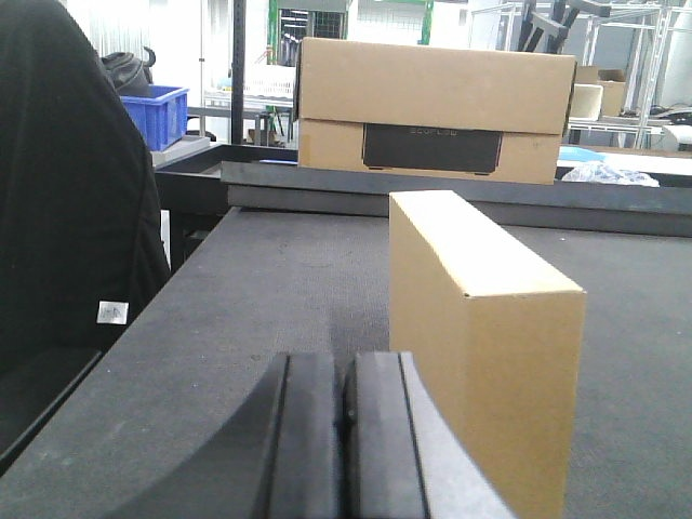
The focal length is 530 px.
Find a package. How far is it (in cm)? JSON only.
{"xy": [390, 108], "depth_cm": 92.7}
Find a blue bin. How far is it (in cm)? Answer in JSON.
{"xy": [159, 116], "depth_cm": 162.3}
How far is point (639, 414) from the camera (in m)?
0.42
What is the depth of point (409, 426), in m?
0.08
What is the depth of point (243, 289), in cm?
61.4
